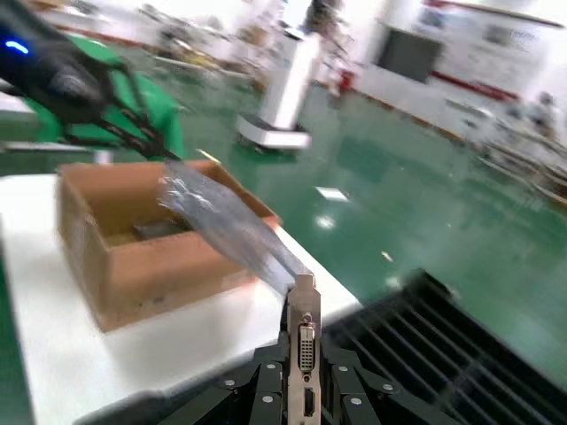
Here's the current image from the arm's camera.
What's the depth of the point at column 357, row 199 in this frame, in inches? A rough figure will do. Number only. 124
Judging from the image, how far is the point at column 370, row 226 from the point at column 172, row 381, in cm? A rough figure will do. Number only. 242
